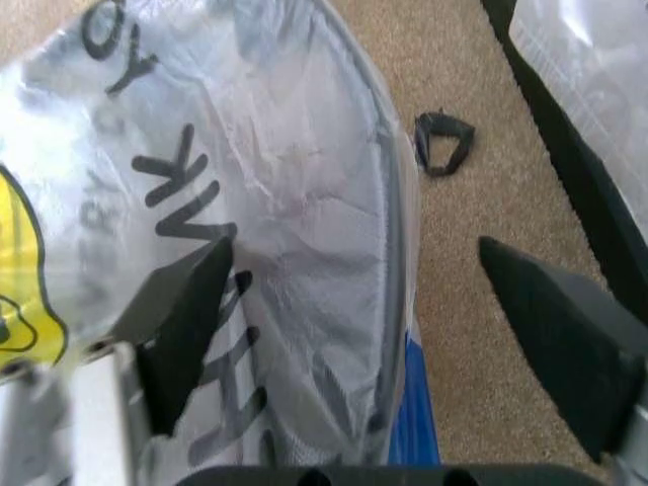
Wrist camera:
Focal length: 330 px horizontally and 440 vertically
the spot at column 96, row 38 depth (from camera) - 15.8 cm
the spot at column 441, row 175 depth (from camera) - 36.5 cm
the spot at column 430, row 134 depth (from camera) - 38.0 cm
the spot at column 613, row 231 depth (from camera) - 26.7 cm
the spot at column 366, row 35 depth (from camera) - 44.7 cm
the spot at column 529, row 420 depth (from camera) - 28.4 cm
